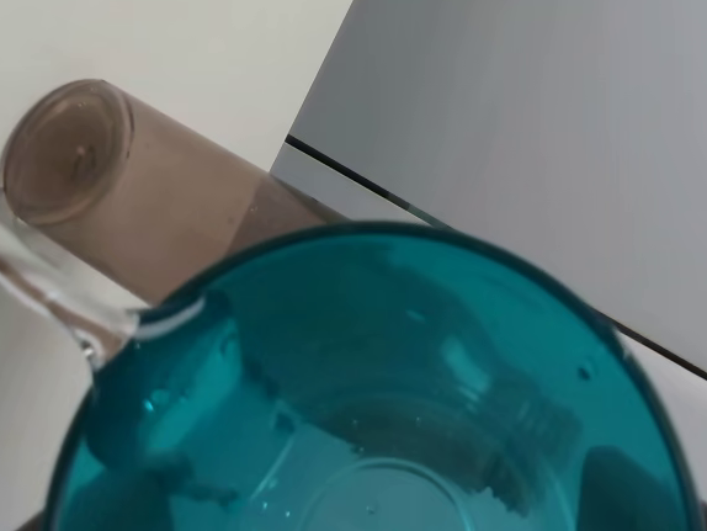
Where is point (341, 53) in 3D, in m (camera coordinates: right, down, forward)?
(-0.009, -0.157, 0.560)

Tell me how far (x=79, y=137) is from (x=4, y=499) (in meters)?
0.236

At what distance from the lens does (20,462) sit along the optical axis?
1.324ft

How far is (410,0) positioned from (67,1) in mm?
337

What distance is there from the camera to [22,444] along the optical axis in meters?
0.395

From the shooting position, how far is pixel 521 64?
0.530m

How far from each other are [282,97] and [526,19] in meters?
0.205

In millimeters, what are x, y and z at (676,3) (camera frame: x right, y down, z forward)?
(209, -170, 493)

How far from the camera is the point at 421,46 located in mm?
547

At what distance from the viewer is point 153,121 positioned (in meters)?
0.280

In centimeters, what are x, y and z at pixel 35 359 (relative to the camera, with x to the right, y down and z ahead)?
(-15.3, 4.5, 36.2)

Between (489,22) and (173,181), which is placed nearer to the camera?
(173,181)

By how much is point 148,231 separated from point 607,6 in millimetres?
375

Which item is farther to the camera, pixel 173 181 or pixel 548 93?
pixel 548 93

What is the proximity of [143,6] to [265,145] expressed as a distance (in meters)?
0.154

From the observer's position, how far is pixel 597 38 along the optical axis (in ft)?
1.676

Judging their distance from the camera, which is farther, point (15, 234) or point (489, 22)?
point (489, 22)

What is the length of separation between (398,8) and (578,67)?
134 millimetres

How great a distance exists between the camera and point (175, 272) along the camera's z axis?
0.842ft

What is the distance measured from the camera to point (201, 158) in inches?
10.31

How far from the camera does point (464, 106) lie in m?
0.550
